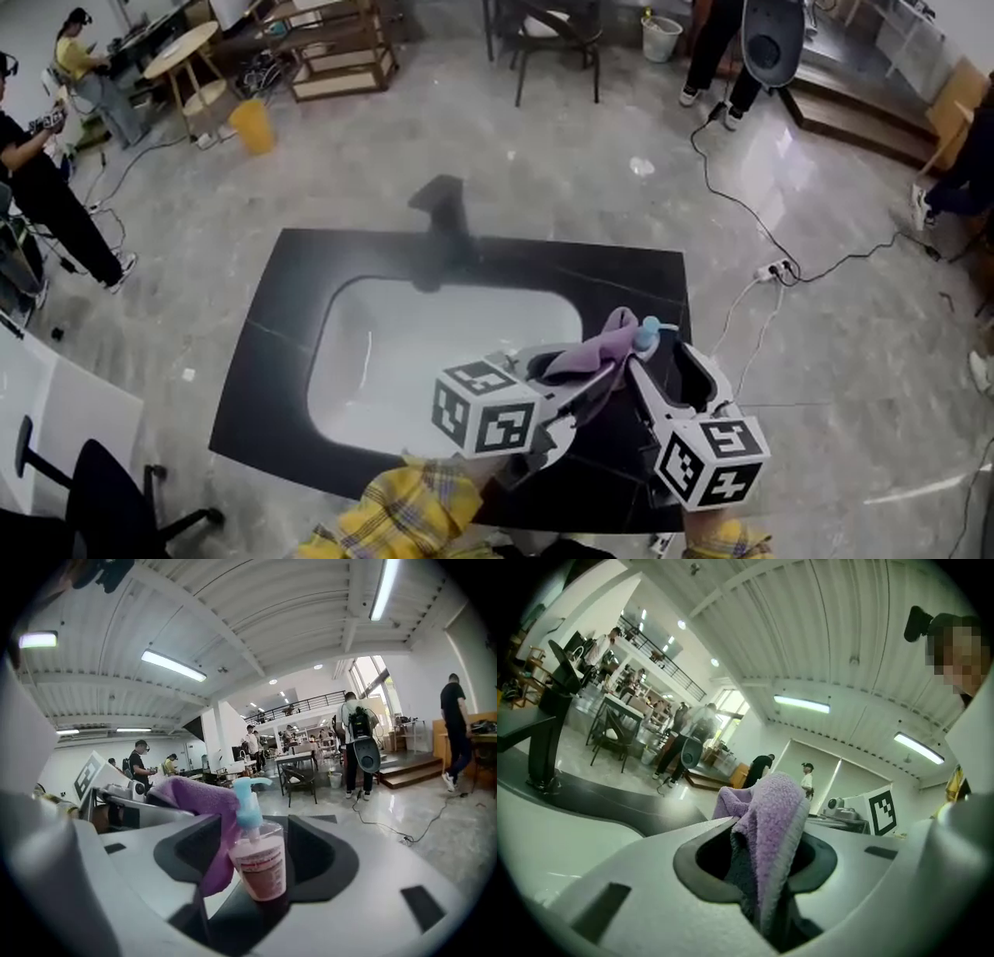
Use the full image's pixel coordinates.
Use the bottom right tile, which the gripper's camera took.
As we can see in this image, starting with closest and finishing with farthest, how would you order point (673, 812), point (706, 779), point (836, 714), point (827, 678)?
point (673, 812) → point (827, 678) → point (836, 714) → point (706, 779)

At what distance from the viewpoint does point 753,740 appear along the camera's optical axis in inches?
170.58

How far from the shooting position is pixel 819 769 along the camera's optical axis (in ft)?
10.644

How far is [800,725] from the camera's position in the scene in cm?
354.4

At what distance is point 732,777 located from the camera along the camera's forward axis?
3.832 meters

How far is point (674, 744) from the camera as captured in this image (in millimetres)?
1697

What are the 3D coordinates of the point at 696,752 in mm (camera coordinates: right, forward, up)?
(-796, 1695, 92)

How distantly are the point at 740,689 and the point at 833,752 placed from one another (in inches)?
126.65

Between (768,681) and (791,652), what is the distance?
83.8cm

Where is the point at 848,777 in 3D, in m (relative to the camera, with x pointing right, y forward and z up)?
(2.857, 2.799, -0.568)

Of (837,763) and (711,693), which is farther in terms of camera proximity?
(711,693)

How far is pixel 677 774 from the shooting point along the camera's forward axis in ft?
5.849

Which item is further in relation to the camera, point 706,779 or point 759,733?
point 759,733

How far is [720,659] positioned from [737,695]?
282.6 centimetres

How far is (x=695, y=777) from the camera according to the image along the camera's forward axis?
2545 millimetres

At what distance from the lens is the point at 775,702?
3.151 m

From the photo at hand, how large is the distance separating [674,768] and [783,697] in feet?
8.936

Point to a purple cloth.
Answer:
(769, 826)
